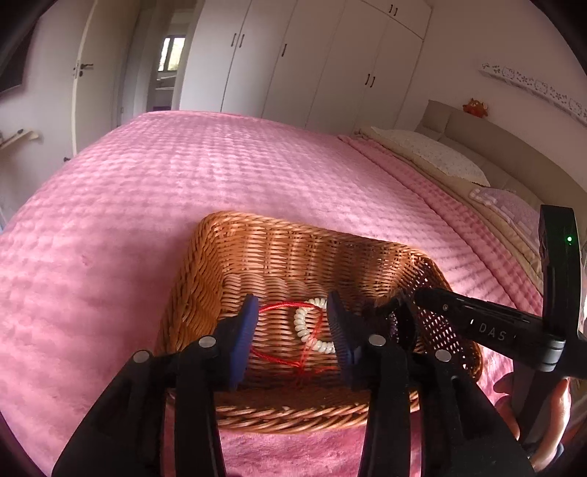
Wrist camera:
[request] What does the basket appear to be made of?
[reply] It looks like woven brown wicker.
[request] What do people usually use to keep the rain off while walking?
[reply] An umbrella
[request] What's the distance to the white coil at (305, 327) from the camera position? Round it.
[reply] about 0.19 meters
[request] Next, the distance between the white coil at (305, 327) and the pink bed at (182, 177). Round it.
[reply] about 0.34 meters
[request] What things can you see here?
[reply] There is a basket with a white coil and red string in it, a black gripper, a hand, a bed, pillows and cupboards.
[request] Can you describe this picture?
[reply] A black gripper is held over an open basket on a pink-covered bed, with a hand at the right and tall white cupboards behind.
[request] Which object has the greater depth, the pink bed at (182, 177) or point (317, 84)?
[reply] point (317, 84)
[request] Need to know the nearer one: the basket at (257, 257) or point (127, 90).
[reply] the basket at (257, 257)
